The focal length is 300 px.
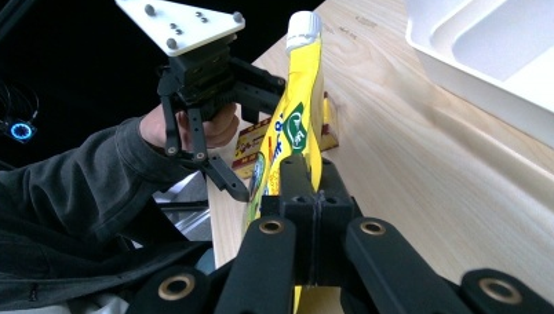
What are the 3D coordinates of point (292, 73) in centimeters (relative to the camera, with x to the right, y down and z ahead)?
(0.8, -4.1, 14.6)

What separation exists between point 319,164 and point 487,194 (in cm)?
15.2

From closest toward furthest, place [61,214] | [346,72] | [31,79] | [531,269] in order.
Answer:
[531,269] < [346,72] < [61,214] < [31,79]

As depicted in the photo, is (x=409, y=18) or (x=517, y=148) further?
(x=409, y=18)

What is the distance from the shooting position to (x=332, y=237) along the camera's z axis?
80 millimetres

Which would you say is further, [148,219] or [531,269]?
[148,219]

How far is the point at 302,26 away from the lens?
0.515ft

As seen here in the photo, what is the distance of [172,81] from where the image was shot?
246mm

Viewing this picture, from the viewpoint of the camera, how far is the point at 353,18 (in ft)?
1.336

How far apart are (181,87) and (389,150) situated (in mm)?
180

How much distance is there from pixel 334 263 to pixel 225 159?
33.0cm

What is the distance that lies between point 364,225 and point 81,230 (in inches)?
18.18

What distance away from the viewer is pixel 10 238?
364 millimetres

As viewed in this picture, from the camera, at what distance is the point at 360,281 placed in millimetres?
70

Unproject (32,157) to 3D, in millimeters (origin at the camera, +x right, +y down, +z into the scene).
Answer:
(-884, 2, 1064)

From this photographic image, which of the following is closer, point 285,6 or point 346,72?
point 346,72

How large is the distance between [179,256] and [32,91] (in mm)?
955

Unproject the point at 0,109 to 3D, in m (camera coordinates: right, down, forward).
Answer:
(-0.911, -0.157, 0.969)

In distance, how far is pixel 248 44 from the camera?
1.044m

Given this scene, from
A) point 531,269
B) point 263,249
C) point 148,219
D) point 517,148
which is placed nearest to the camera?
point 263,249

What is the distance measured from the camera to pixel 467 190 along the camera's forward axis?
197mm

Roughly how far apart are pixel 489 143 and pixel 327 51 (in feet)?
0.817

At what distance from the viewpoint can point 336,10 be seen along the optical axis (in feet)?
1.476
